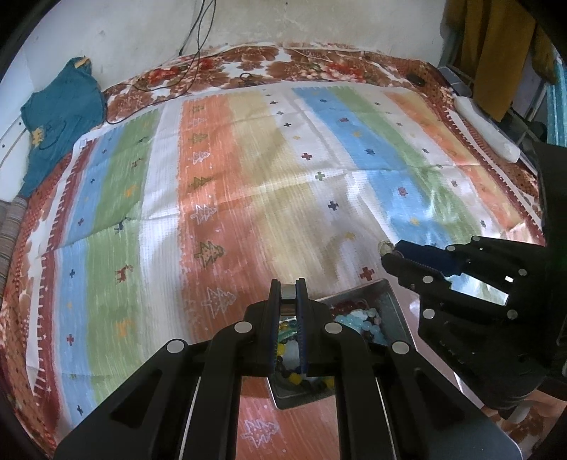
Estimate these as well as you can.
does the camera sit more than 300 mm from pixel x=388, y=130
Write 1 for yes and 0 for no.
Answer:
1
Can you tell how far pixel x=200, y=170 is from the camera? Tell me briefly.
Answer:
Pixel x=200, y=170 is at a depth of 345 mm.
depth of pixel x=385, y=191
Tell me briefly.
Answer:
Looking through the camera, pixel x=385, y=191 is about 341 mm away.
